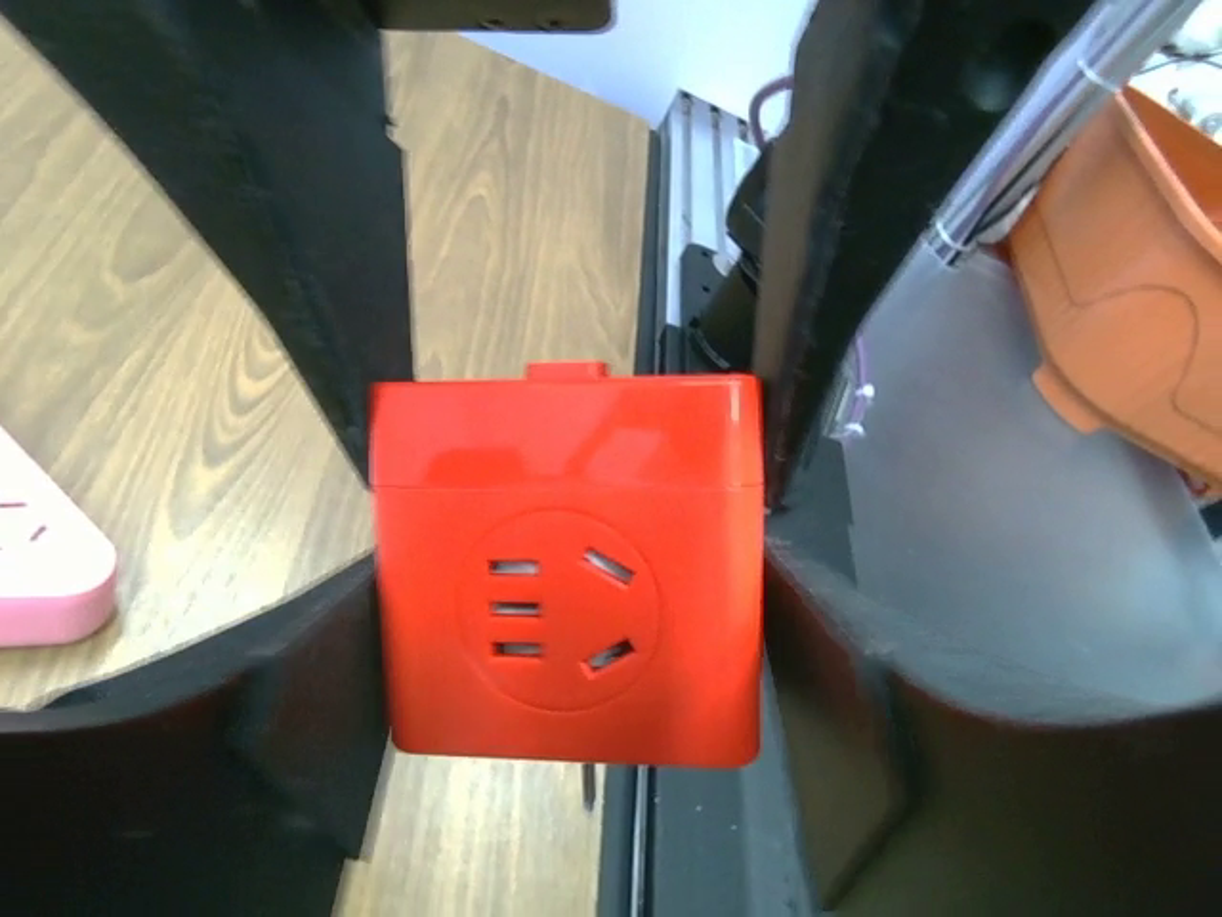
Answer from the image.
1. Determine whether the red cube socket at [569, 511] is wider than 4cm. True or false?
true
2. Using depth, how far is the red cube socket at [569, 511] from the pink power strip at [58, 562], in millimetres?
Straight line: 215mm.
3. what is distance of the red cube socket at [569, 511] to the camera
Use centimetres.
That's 11.1cm.
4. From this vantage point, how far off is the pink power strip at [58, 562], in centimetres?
The pink power strip at [58, 562] sits about 23.8cm away.
